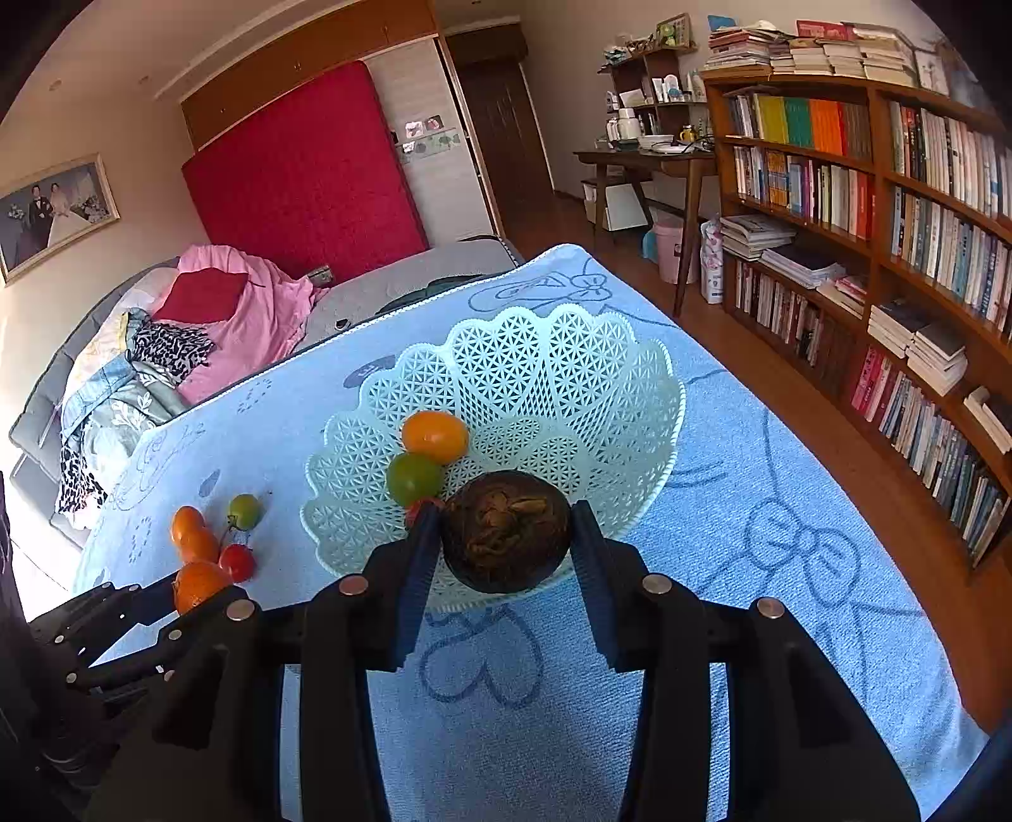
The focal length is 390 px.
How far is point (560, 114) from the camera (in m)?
3.191
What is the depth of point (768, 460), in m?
0.190
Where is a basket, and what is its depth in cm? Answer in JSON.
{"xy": [633, 405], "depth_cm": 21.0}
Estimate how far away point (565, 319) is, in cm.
25.6
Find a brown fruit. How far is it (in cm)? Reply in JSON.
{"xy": [506, 532], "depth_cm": 10.4}
